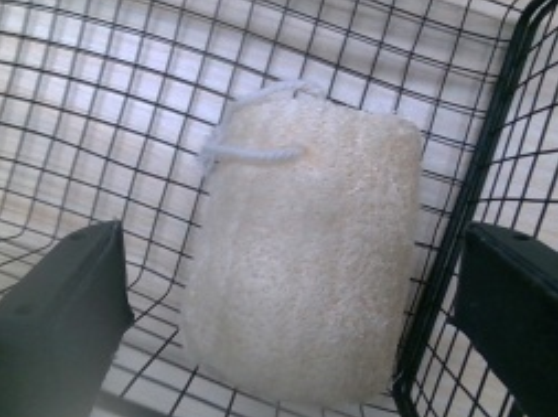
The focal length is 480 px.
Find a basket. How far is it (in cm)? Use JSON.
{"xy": [9, 84], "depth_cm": 19.9}
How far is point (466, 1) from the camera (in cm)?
17.0
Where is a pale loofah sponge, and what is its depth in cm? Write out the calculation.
Location: (296, 294)
Opposite edges: (280, 397), (325, 102)
Size in pixels = √((325 − 280)² + (397 − 102)²) = 298 px
Real size ≈ 7.5 cm
Depth = focal length × real size / size in pixels = 480 × 7.5 / 298 = 12.1 cm
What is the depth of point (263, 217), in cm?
12.3
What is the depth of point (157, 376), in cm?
19.5
